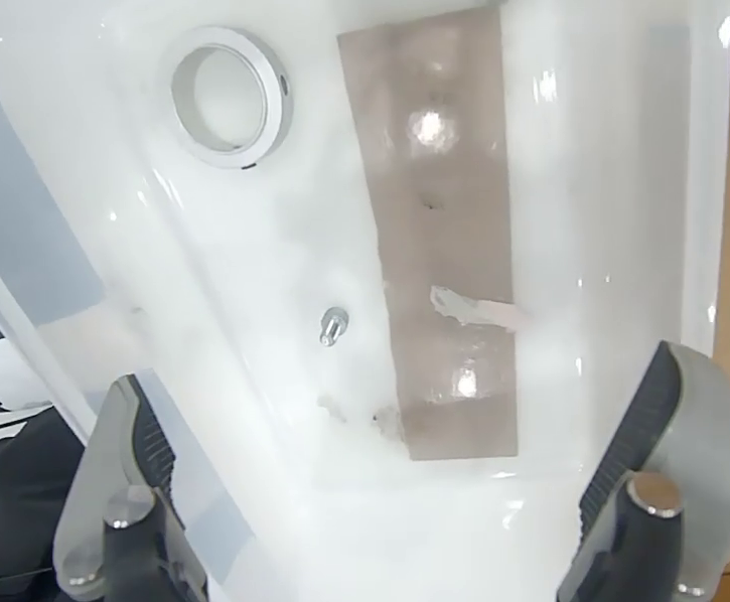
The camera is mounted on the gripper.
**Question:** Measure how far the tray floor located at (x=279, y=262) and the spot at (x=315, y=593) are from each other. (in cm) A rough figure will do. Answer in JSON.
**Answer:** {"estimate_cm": 27}

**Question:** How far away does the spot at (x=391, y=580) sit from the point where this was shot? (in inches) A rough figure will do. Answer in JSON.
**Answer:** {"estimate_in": 13}

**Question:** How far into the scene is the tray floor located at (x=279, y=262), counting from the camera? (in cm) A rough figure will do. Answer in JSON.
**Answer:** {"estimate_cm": 23}

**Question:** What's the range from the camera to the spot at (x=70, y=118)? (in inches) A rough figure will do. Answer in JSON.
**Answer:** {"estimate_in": 8}

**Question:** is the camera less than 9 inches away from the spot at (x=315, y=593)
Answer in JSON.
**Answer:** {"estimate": false}

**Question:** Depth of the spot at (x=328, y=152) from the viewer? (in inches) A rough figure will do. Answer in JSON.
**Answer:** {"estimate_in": 8}

